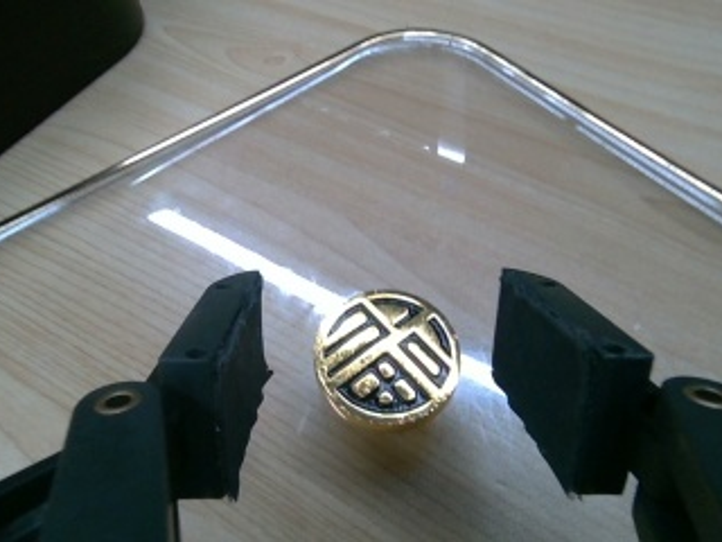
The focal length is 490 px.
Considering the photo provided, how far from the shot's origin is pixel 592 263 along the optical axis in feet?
0.52

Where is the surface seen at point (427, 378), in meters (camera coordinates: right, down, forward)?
(0.014, 0.023, 0.107)

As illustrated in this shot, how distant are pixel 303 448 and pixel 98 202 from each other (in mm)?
115

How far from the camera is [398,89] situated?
7.97 inches

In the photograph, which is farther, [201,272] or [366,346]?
[201,272]

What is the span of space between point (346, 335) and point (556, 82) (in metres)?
0.16

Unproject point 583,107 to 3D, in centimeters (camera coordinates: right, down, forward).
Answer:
(8.7, -6.4, 19.5)

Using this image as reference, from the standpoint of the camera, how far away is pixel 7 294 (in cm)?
15.0

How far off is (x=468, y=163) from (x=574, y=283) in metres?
0.06

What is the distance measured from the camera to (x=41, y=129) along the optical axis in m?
0.19

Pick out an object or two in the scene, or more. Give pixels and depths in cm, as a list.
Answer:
- round gold knob (389,360): 10.9 cm

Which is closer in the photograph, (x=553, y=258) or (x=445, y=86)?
(x=553, y=258)

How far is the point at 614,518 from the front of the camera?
11.8 cm

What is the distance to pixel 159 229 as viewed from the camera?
16.5 centimetres

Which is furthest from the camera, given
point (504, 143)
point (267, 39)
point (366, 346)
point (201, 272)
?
point (267, 39)

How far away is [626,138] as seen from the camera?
0.19m

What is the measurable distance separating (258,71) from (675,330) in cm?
18.2

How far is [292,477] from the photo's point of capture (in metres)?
0.12
